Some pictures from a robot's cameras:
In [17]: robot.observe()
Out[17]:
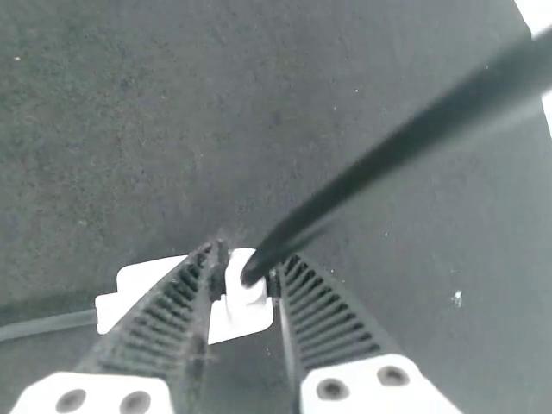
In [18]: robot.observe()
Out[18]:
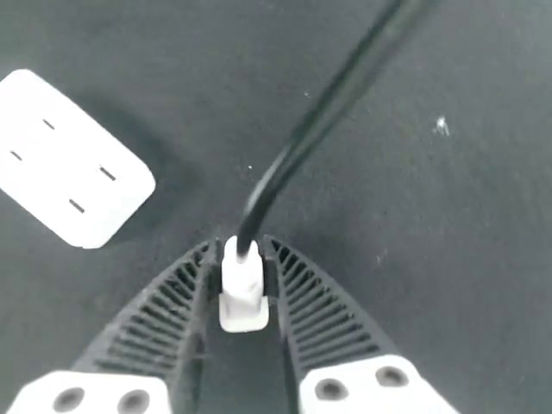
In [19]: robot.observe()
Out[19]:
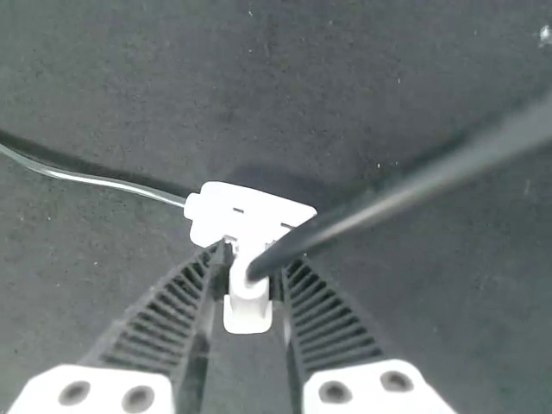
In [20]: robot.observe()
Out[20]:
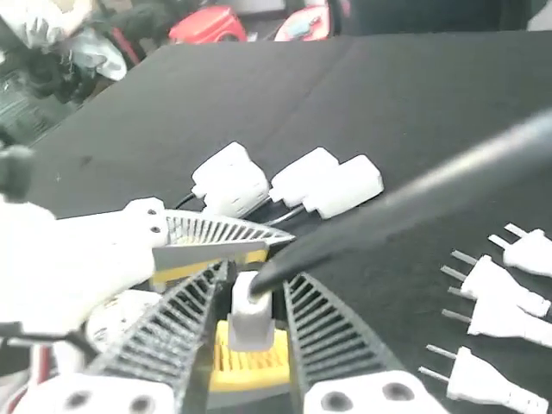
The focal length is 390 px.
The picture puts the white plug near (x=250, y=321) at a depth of 119 mm.
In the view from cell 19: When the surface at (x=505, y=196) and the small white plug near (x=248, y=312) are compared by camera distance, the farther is the surface at (x=505, y=196).
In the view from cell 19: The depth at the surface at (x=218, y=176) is 176 mm.
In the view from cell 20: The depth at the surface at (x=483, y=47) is 349 mm.
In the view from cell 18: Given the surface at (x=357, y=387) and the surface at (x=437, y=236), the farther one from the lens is the surface at (x=437, y=236).
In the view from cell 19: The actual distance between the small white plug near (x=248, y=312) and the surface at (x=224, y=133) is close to 88 mm.
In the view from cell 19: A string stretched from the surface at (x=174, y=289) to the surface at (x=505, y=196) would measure 133 mm.
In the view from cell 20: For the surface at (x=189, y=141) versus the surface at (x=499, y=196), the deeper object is the surface at (x=189, y=141).
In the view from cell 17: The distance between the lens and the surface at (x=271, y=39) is 151 mm.
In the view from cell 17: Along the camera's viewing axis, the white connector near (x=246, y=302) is 118 mm out.
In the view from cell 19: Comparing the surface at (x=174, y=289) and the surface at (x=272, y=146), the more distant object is the surface at (x=272, y=146).
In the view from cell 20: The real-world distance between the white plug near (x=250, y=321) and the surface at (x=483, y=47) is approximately 346 mm.
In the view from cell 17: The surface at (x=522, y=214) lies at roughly 209 mm from the camera.
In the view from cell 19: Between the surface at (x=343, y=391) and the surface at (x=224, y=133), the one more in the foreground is the surface at (x=343, y=391).
